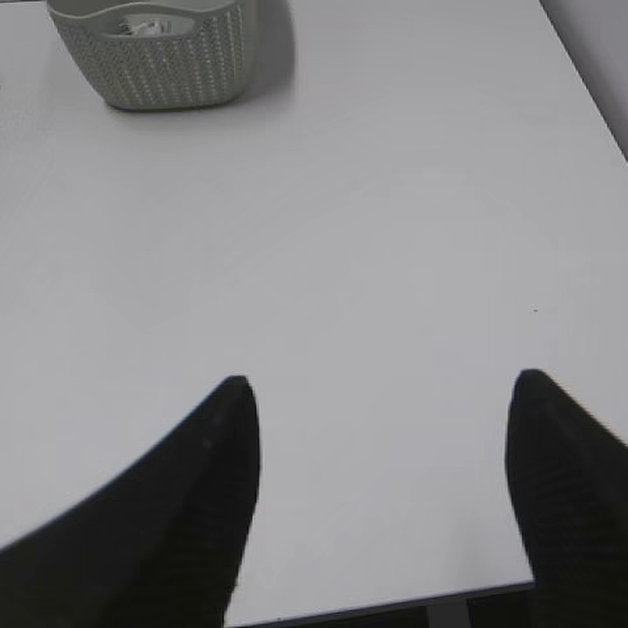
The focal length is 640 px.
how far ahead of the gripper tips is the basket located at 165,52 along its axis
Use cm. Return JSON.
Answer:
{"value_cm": 40.7}
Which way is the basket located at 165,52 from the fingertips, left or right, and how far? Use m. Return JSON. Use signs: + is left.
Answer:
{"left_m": 0.155}
